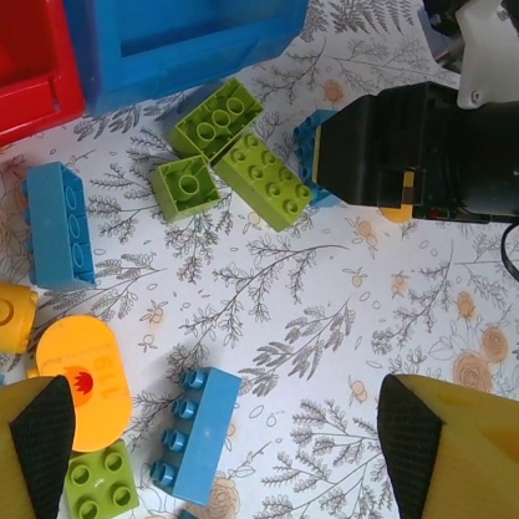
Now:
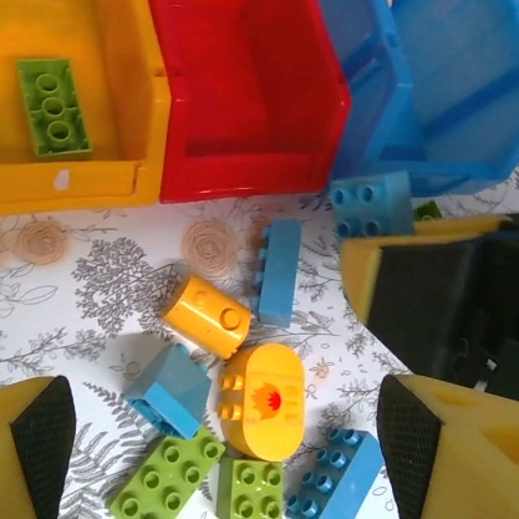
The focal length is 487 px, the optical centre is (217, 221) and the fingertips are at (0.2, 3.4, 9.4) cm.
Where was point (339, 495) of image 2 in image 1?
[194, 448]
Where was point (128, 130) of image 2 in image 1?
out of view
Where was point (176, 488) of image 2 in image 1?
out of view
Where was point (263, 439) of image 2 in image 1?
[84, 430]
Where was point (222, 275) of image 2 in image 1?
out of view
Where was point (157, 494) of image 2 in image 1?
out of view
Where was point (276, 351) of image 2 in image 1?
[70, 326]
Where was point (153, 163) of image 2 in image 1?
out of view
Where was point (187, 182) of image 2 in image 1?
out of view
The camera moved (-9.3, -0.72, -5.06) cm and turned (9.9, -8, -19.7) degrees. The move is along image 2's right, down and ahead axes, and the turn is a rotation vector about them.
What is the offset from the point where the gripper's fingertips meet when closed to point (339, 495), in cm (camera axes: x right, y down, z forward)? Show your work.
In image 1: (194, 448)
Lens distortion: small
Corrected for the turn = (194, 448) rotated by (-9.9, 8, 19.7) degrees = (164, 544)
Parallax in x = 164 - 339 = -175 px
Pixels from centre = 164 - 217 = -53 px
Depth = (focal length · move right - pixels from centre · move ahead) / parallax = (487 · (-9.3) - (-53) · (-5.06)) / (-175) = (-4529.1 - 268.18) / (-175) = -4797.28 / (-175) = 27.4 cm
Right of the camera ≈ 7.0 cm
Down from the camera ≈ 15.7 cm
Offset = (right, down, depth) - fingertips = (7.0, 15.7, 27.4) - (0.2, 3.4, 9.4) = (6.8, 12.3, 18.0) cm
Between the fingers? no
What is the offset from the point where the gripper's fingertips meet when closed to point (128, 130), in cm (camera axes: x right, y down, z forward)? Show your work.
In image 1: out of view, so can't triangulate
Depth by eye ≈ 29.4 cm
Right of the camera = (x - centre x) · depth / focal length = (128 - 217) · 29.4 / 487 = -5.4 cm
Down from the camera = (y - centre y) · depth / focal length = (130 - 221) · 29.4 / 487 = -5.5 cm
Offset = (right, down, depth) - fingertips = (-5.4, -5.5, 29.4) - (0.2, 3.4, 9.4) = (-5.6, -8.9, 20.0) cm
Between the fingers? no
